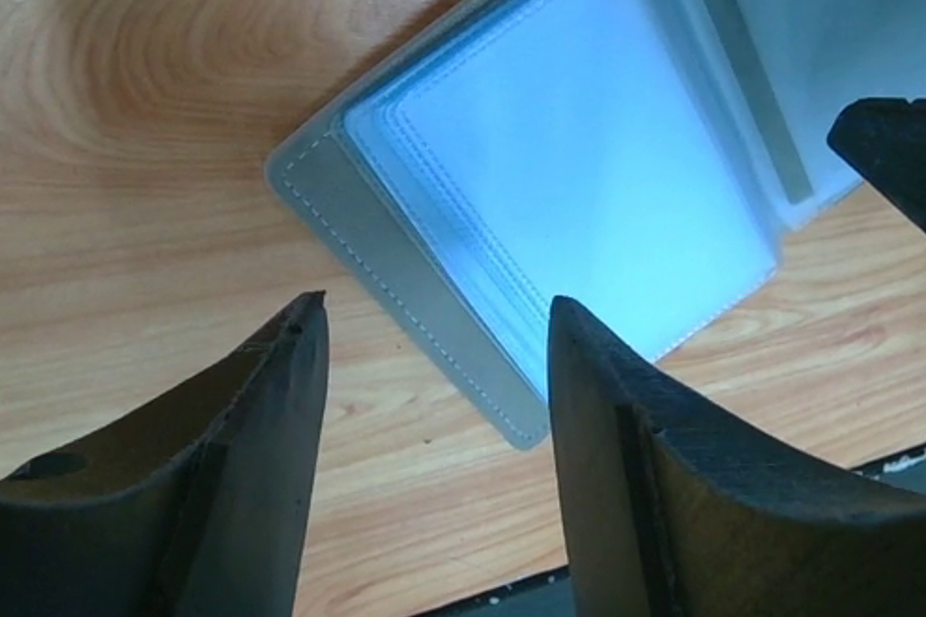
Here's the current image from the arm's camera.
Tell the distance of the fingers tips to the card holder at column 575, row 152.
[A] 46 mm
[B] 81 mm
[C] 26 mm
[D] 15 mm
[A]

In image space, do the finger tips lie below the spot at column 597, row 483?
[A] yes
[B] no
[B]

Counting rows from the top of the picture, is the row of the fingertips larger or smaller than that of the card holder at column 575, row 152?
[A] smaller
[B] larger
[B]

